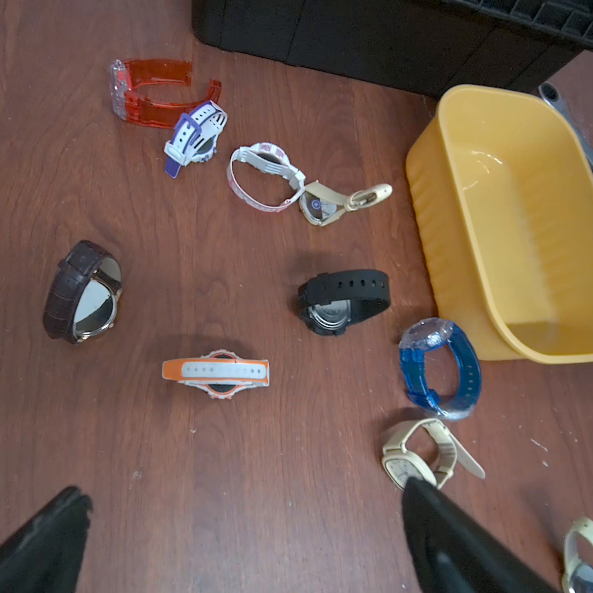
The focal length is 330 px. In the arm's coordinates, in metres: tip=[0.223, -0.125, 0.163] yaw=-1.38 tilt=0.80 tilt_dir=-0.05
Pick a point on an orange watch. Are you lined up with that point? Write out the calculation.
Orange watch: at (217, 372)
Going straight down, the gripper lands at: (201, 443)
Gap right in the image ~ 0.004 m
Gap up in the image ~ 0.044 m
Image right, in the arm's axes = (cos(yaw), sin(yaw)) = (cos(-1.38), sin(-1.38)) = (0.190, -0.982)
Image up, in the arm's axes = (-sin(yaw), cos(yaw)) = (0.982, 0.190)
Move = gap right * image right + gap up * image up = 0.004 * (0.190, -0.982) + 0.044 * (0.982, 0.190) = (0.044, 0.004) m
Target = tip + move = (0.223, -0.125) + (0.044, 0.004) = (0.267, -0.121) m
Length of the move = sqrt(0.044**2 + 0.004**2) = 0.044 m
Lined up (within 0.02 m)? 0.044 >= 0.02, so no
